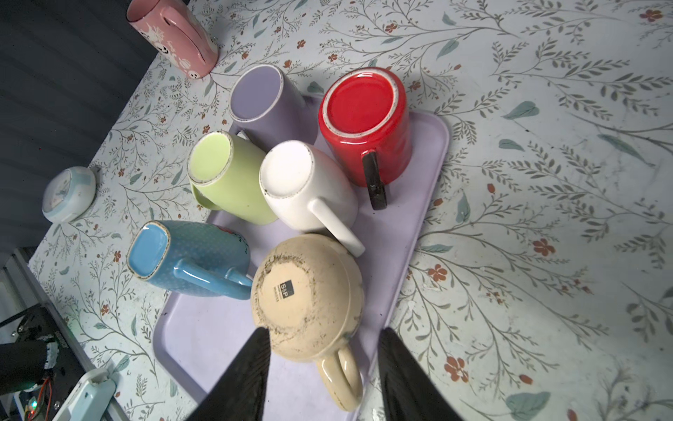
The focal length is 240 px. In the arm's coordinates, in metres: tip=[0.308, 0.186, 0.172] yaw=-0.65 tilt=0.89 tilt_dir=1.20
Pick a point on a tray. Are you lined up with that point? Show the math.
Tray: pixel (204, 338)
Going straight down, the gripper lands at: (373, 318)
Gap right in the image ≈ -0.211 m
Gap up in the image ≈ -0.022 m
Image right, in the arm's axes = (cos(yaw), sin(yaw)) = (cos(-0.65), sin(-0.65)) = (0.796, -0.605)
Image up, in the arm's axes = (-sin(yaw), cos(yaw)) = (0.605, 0.796)
Move = gap right · image right + gap up · image up = -0.211 · (0.796, -0.605) + (-0.022) · (0.605, 0.796) = (-0.181, 0.110) m
Target = tip + move = (0.308, 0.186) + (-0.181, 0.110) = (0.127, 0.296) m
Distance to move = √((-0.181)² + 0.110²) = 0.212 m
Lined up (within 0.02 m)? 0.212 ≥ 0.02, so no
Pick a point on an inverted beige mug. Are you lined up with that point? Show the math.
Inverted beige mug: pixel (305, 292)
Going straight down, the gripper lands at: (373, 318)
Gap right in the image ≈ -0.038 m
Gap up in the image ≈ 0.022 m
Image right, in the arm's axes = (cos(yaw), sin(yaw)) = (cos(-0.65), sin(-0.65)) = (0.796, -0.605)
Image up, in the arm's axes = (-sin(yaw), cos(yaw)) = (0.605, 0.796)
Move = gap right · image right + gap up · image up = -0.038 · (0.796, -0.605) + 0.022 · (0.605, 0.796) = (-0.017, 0.041) m
Target = tip + move = (0.308, 0.186) + (-0.017, 0.041) = (0.291, 0.227) m
Distance to move = √((-0.017)² + 0.041²) = 0.044 m
Lined up (within 0.02 m)? 0.044 ≥ 0.02, so no
